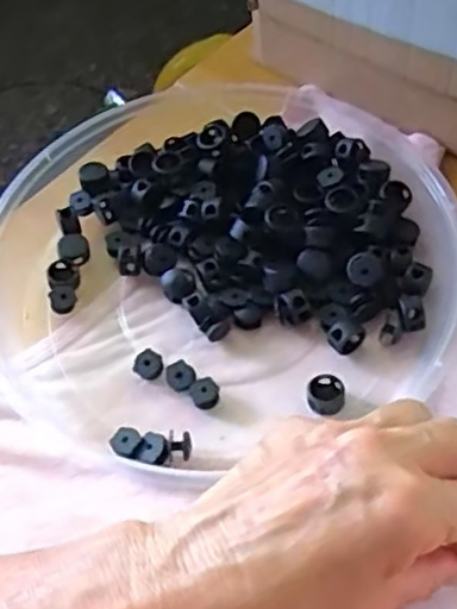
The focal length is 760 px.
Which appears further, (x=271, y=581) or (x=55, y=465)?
(x=55, y=465)

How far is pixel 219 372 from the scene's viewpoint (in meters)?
0.37

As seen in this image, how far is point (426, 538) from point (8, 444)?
0.20 m

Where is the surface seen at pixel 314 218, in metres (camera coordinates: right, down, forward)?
(0.043, -0.043, 0.380)

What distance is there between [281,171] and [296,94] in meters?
0.07

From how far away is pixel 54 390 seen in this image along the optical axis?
370mm

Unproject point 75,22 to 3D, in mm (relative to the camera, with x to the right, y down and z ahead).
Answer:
(-264, -489, 1291)

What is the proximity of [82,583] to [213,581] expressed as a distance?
43 mm

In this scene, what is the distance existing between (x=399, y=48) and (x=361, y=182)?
7.4cm

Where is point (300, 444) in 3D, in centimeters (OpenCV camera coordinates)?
(2.4, 4.7, 26.0)

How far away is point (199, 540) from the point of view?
0.796ft

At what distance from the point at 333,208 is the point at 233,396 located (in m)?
0.11

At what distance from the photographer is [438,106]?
0.41 m

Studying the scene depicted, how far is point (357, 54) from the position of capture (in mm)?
424

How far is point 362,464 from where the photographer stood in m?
0.24

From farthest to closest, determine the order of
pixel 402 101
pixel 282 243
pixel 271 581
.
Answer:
pixel 402 101
pixel 282 243
pixel 271 581

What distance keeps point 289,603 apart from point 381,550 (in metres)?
0.03

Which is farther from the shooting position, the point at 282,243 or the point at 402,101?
the point at 402,101

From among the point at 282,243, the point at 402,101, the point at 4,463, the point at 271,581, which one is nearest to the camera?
the point at 271,581

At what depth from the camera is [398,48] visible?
1.305 feet

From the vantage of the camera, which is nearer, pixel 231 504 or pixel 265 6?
pixel 231 504

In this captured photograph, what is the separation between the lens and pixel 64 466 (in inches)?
13.68

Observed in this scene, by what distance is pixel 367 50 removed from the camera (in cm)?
41.7
